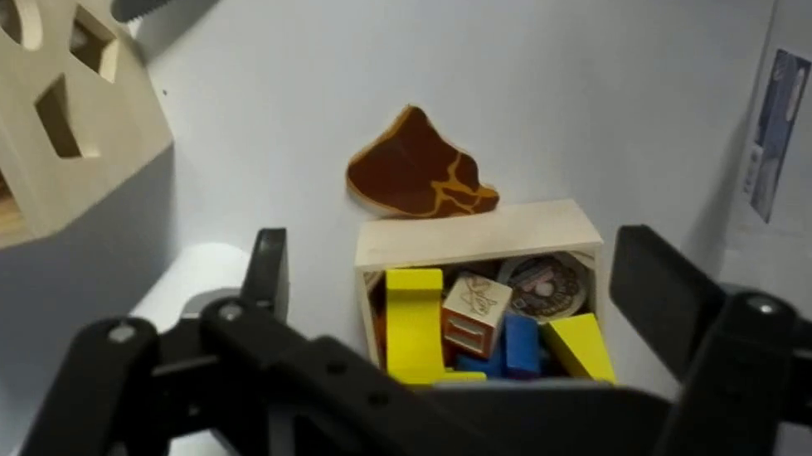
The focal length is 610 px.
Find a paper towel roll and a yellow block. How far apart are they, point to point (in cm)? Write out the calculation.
Paper towel roll: pixel (207, 269), depth ≈ 38.0 cm
Yellow block: pixel (572, 336), depth ≈ 32.4 cm
Offset across the image ≈ 20.8 cm
Depth offset = 38.0 − 32.4 = 5.6 cm
Distance = √(offset across the image² + depth offset²) = √(20.8² + 5.6²) = 21.5 cm
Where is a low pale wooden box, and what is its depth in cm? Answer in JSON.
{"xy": [532, 228], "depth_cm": 33.8}
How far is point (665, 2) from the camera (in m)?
0.326
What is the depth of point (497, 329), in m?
0.319
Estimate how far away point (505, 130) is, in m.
0.357
